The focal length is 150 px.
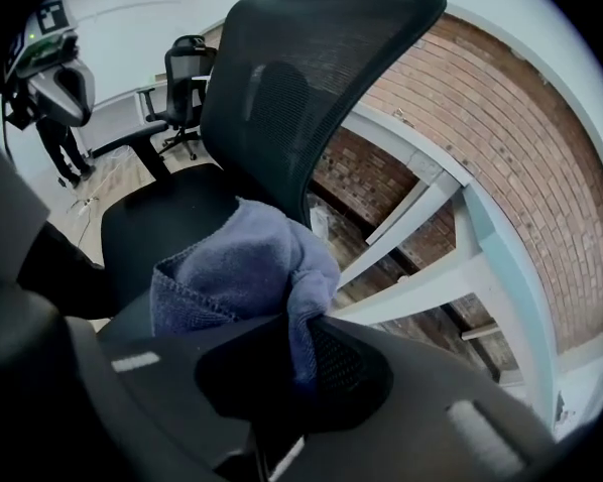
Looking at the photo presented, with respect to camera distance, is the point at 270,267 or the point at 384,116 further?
the point at 384,116

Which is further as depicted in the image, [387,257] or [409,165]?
[387,257]

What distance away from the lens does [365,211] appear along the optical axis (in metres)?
1.01

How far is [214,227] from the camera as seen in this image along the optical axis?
334mm

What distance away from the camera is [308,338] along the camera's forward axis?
9.4 centimetres

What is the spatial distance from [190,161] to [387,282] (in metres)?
1.95

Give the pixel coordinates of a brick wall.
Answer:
(498, 136)

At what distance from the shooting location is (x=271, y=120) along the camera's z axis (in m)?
0.23

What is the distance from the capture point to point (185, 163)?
113.2 cm

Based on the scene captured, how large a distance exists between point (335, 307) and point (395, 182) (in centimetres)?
78.8

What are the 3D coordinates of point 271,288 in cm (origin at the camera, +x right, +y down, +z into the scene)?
(-2.3, 3.7, 11.2)

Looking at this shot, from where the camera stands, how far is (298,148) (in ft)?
0.74

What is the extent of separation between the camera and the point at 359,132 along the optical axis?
1.015 ft

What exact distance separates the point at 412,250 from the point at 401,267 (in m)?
0.18

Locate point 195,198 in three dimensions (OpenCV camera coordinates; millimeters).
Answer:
(-301, -122, 371)

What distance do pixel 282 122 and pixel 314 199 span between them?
2.987 feet

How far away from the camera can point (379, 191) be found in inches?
34.34

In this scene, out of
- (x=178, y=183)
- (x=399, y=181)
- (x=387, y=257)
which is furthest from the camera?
(x=387, y=257)
